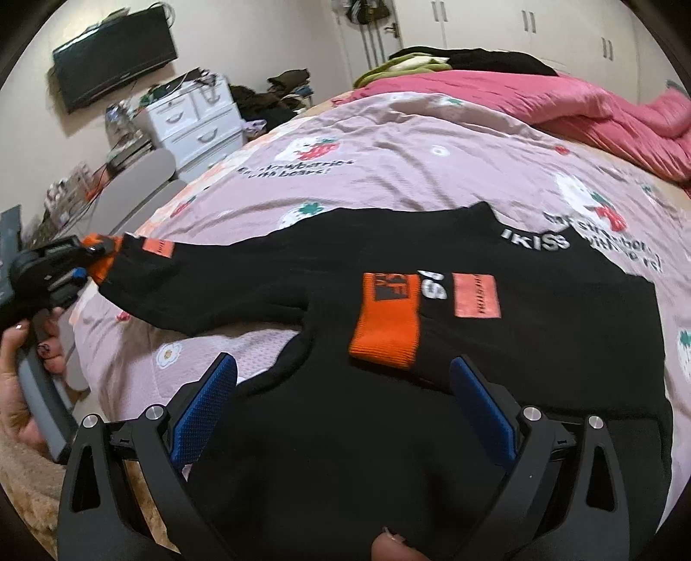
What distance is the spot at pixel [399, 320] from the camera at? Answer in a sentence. The range from the camera to the spot at pixel [399, 320] is 209 mm.
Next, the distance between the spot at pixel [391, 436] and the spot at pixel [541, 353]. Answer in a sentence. The straight-line distance between the spot at pixel [391, 436] and the spot at pixel [541, 353] is 132 mm.
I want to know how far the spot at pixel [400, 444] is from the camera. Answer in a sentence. Measured from the camera, the spot at pixel [400, 444] is 149 mm away.
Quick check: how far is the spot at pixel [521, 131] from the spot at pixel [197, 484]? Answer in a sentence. The distance of the spot at pixel [521, 131] from the spot at pixel [197, 484] is about 848 mm.
